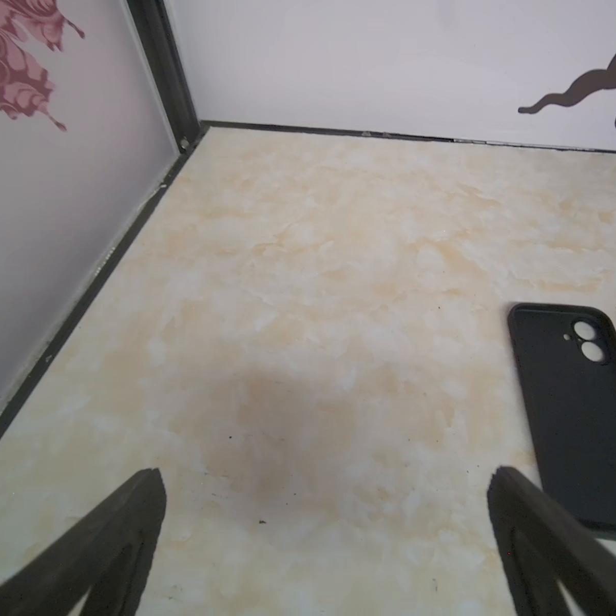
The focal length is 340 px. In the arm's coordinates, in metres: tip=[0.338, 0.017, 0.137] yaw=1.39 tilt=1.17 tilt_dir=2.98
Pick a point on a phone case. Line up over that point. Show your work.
Phone case: pixel (607, 478)
Going straight down, the gripper lands at: (329, 551)
Offset right in the picture ≈ 0.169 m
Offset up in the picture ≈ 0.031 m
Picture right, in the arm's axes = (cos(yaw), sin(yaw)) = (cos(1.39), sin(1.39)) = (0.180, 0.984)
Picture up, in the arm's axes = (-sin(yaw), cos(yaw)) = (-0.984, 0.180)
Move = offset right * picture right + offset up * picture up = 0.169 * (0.180, 0.984) + 0.031 * (-0.984, 0.180) = (0.000, 0.172) m
New position = tip + move = (0.338, 0.017) + (0.000, 0.172) = (0.338, 0.189) m
Distance to move = sqrt(0.000^2 + 0.172^2) = 0.172 m
Lined up before the move (within 0.02 m)? 0.172 >= 0.02, so no
